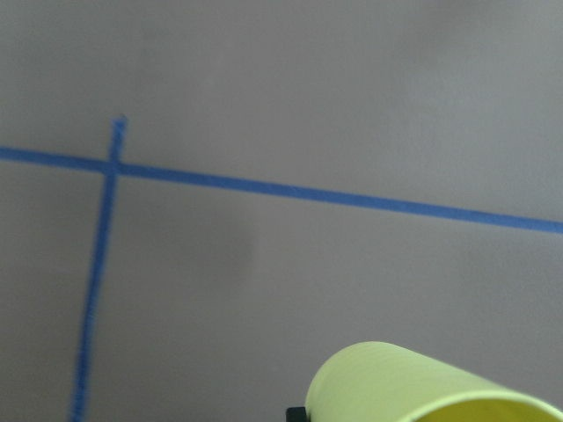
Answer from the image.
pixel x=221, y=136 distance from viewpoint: 32.6 centimeters
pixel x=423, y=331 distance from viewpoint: 32.1 centimeters
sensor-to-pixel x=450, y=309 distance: 32.5 centimeters
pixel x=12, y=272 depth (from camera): 29.6 centimeters
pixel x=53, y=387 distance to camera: 28.9 centimeters
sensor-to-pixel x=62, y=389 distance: 28.9 centimeters
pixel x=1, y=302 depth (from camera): 29.3 centimeters
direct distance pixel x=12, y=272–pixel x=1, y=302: 2.2 centimeters
